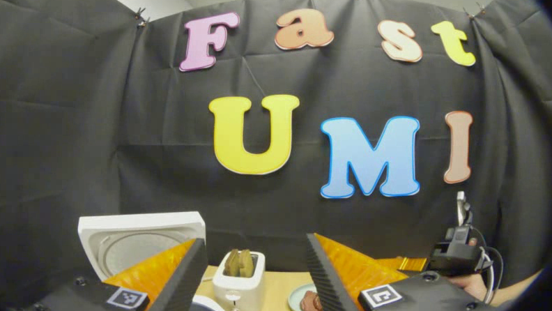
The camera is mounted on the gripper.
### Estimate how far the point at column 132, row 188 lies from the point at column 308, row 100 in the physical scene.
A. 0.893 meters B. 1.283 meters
A

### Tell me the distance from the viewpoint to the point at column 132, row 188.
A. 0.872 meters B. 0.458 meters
A

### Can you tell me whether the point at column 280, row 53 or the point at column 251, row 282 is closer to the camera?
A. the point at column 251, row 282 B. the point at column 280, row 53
A

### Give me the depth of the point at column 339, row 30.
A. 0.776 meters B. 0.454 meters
A

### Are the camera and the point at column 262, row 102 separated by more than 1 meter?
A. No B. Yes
A

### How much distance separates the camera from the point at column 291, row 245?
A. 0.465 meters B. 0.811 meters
B

